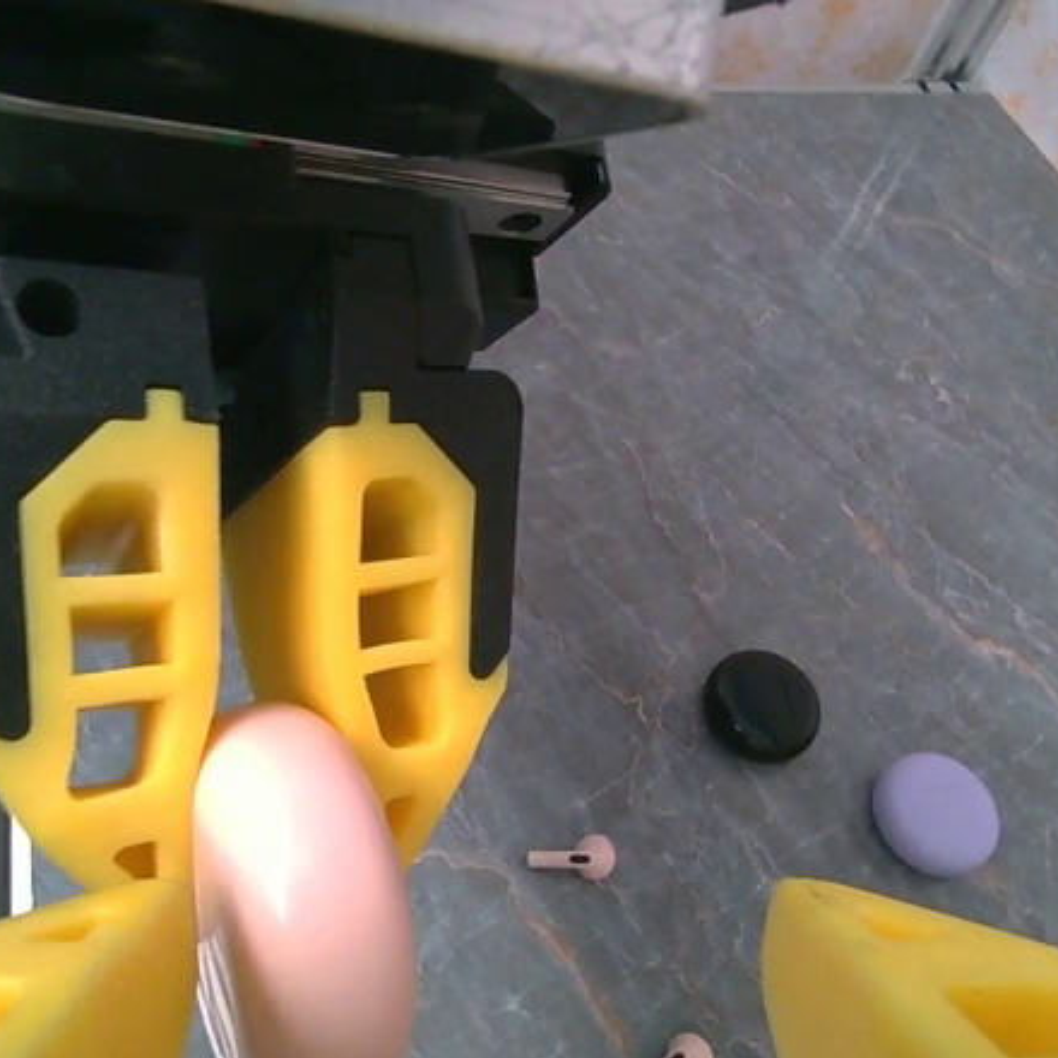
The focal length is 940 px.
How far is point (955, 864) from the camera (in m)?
0.364
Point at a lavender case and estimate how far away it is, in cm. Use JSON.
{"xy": [936, 813], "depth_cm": 37.1}
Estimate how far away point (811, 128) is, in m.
0.667
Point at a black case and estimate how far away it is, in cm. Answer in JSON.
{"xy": [761, 705], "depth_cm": 38.5}
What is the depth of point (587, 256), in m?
0.553
